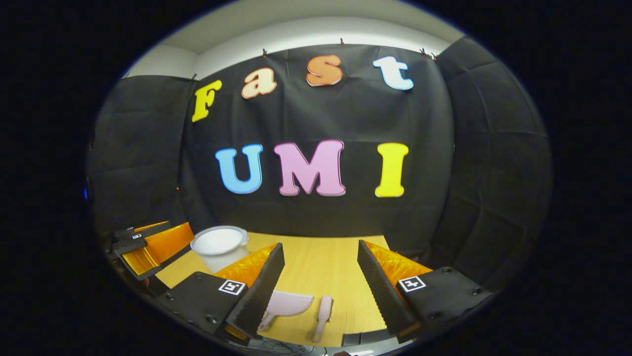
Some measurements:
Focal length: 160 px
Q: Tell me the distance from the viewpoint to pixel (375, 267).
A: 9.5 cm.
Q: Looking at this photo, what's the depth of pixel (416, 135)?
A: 49.0 cm.
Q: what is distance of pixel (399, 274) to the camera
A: 7.9 cm.
